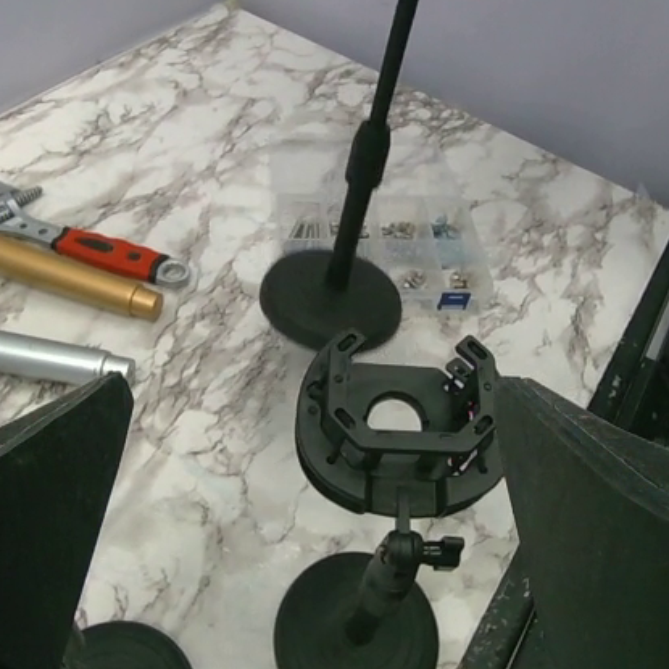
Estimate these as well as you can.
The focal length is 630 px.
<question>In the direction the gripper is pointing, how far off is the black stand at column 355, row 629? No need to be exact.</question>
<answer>2 centimeters</answer>
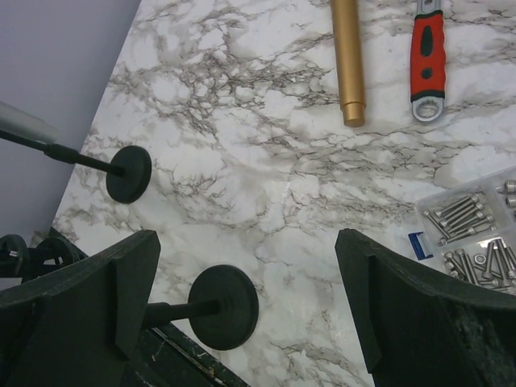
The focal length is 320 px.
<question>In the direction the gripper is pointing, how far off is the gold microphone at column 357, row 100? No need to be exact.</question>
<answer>24 centimeters</answer>
